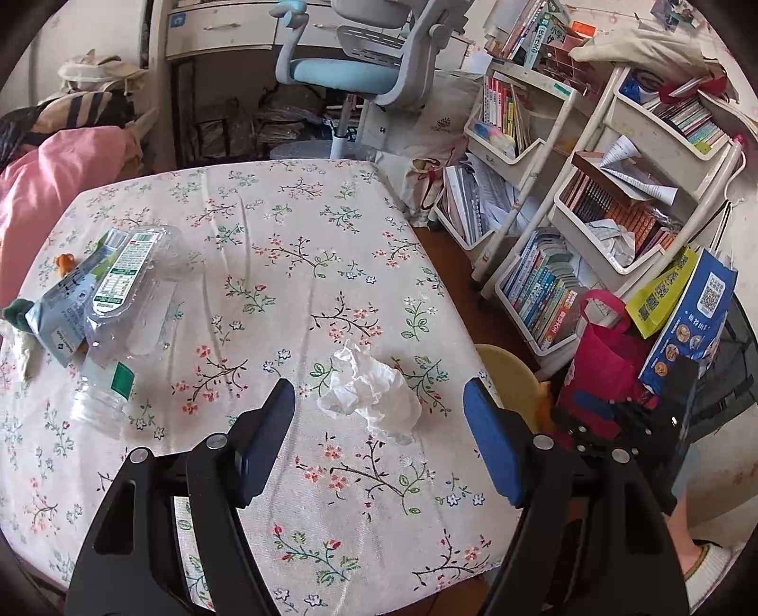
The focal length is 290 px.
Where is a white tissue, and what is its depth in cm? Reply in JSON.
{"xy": [372, 390], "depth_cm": 17.5}
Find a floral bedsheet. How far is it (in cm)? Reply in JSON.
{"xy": [306, 257], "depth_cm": 26.3}
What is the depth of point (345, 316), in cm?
23.0
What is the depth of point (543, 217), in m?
0.62
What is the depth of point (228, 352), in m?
0.19
